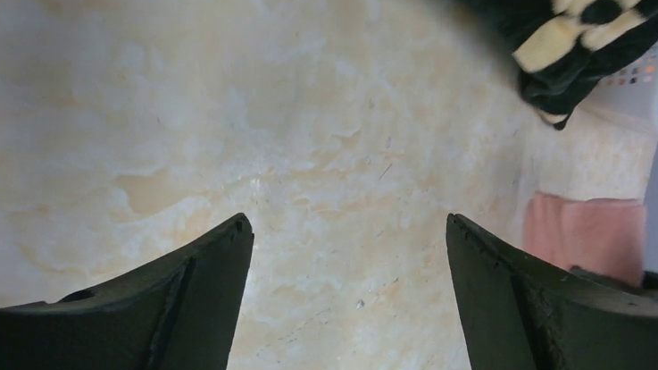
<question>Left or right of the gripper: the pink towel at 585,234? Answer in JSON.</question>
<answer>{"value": "right"}</answer>
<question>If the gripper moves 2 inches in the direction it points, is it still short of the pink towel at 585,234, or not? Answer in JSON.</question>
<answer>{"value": true}</answer>
